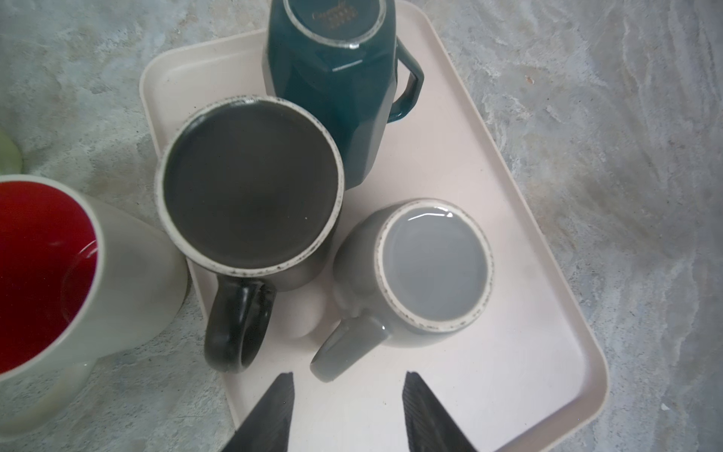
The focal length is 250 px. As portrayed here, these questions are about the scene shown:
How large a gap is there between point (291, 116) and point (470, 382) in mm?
209

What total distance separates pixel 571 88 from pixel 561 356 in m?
0.253

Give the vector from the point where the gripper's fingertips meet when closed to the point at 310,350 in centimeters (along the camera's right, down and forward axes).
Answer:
(-3.0, 2.7, 8.9)

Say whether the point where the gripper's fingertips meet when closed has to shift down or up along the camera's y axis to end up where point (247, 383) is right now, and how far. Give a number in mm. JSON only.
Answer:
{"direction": "down", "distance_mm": 44}

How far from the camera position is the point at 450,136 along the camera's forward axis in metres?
0.235

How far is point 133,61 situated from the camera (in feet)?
0.716

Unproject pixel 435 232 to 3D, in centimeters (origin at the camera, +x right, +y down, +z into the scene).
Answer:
(3.4, -0.2, 10.1)

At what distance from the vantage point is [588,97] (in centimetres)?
26.7

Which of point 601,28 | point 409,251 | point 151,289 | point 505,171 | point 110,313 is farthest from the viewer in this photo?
point 601,28

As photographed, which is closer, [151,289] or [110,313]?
[110,313]

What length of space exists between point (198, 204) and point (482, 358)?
0.706 ft

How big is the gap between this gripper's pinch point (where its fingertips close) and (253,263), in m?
0.057

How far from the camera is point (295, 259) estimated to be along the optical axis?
0.104 metres

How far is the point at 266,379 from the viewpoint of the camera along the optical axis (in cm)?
17.7

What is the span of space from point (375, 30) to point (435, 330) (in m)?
0.121

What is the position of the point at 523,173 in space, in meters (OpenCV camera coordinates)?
(0.163, -0.056, 0.239)

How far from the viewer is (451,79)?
0.813 ft

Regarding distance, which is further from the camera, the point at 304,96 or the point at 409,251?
the point at 304,96

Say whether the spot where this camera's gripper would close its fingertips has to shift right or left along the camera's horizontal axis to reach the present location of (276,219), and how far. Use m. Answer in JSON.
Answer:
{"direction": "left", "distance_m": 0.032}

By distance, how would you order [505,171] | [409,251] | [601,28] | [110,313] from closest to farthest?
[409,251]
[110,313]
[505,171]
[601,28]

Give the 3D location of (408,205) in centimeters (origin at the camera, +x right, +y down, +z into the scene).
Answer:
(2.2, -1.1, 10.0)

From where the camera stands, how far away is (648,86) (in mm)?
279

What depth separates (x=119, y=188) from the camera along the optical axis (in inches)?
7.68

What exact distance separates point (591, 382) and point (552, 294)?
0.068 metres

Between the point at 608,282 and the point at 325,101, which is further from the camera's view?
the point at 608,282

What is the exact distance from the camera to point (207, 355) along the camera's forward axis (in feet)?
0.364

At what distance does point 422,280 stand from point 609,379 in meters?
0.215
